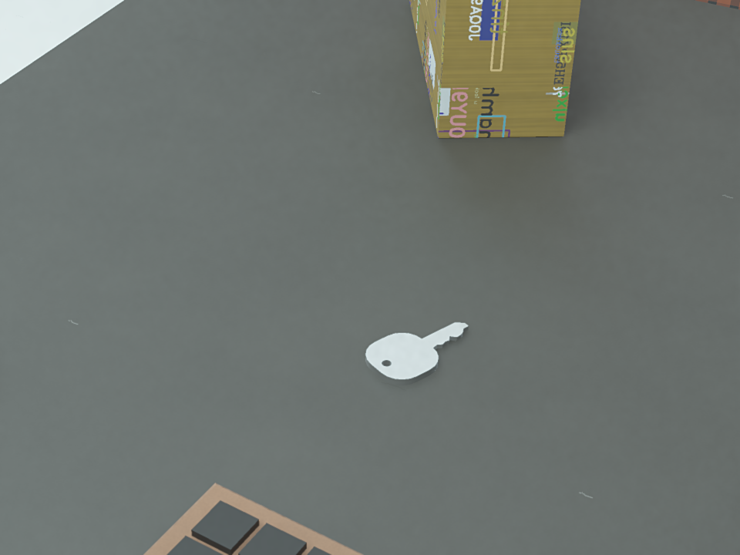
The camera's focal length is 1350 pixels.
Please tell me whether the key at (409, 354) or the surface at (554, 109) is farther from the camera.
surface at (554, 109)

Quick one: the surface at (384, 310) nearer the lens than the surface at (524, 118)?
Yep

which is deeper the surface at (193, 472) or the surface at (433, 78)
surface at (433, 78)

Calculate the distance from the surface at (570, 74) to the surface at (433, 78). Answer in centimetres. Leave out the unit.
7.3

